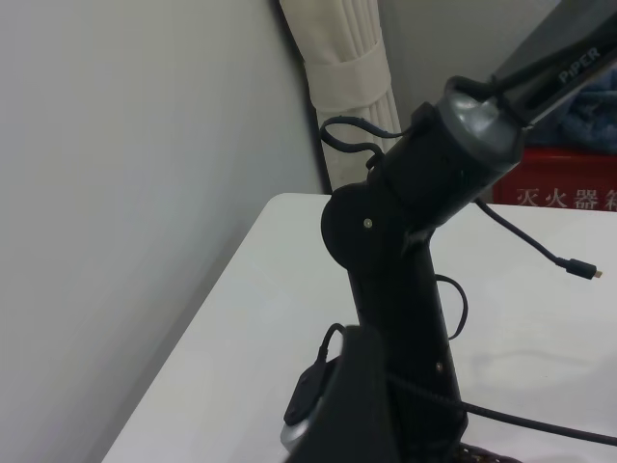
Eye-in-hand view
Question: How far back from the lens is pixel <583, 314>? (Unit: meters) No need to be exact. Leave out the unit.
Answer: 0.74

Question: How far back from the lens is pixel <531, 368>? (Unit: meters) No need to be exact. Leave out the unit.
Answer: 0.70

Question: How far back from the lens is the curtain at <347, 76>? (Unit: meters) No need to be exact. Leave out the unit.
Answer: 1.35

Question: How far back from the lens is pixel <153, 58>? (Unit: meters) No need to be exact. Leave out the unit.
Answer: 0.88

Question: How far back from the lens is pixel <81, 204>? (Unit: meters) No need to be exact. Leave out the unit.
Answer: 0.76

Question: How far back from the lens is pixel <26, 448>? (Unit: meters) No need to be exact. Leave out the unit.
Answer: 0.70

